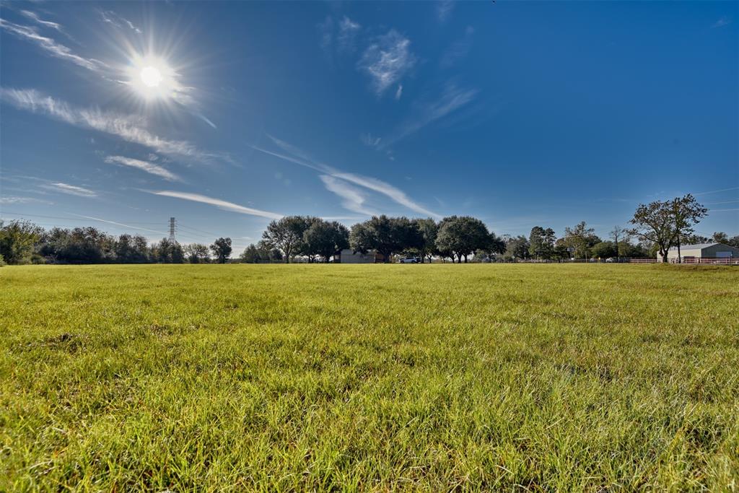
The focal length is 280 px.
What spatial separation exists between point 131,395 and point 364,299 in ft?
15.6

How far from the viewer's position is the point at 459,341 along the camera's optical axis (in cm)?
336

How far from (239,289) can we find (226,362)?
617cm

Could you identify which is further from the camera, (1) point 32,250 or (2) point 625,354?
(1) point 32,250

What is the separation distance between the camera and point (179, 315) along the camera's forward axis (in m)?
4.69

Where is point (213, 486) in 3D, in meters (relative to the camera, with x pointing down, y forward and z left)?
(1.10, 1.28, 0.71)

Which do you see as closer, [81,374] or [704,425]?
[704,425]

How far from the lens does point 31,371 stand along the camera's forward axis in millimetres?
2430

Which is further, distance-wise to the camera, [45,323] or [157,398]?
[45,323]

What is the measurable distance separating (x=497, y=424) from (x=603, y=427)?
2.05 ft

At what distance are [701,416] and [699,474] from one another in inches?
27.4

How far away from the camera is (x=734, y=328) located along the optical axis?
13.5 feet

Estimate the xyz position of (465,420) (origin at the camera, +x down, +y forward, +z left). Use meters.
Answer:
(1.10, 1.77, -0.60)

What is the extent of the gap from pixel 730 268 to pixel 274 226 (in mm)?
76248

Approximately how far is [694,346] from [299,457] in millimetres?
4537

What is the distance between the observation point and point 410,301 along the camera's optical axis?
20.7 ft

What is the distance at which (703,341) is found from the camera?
3.47m

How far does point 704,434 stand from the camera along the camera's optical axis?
1.69 meters

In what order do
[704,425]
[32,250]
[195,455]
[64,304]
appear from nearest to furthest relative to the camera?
[195,455] → [704,425] → [64,304] → [32,250]

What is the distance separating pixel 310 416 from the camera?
1799mm

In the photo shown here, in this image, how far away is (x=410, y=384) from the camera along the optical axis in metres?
2.23

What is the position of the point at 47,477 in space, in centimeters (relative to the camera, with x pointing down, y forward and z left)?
(107, 129, 149)

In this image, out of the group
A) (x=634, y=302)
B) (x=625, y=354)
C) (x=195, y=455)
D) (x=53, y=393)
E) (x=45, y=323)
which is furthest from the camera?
(x=634, y=302)
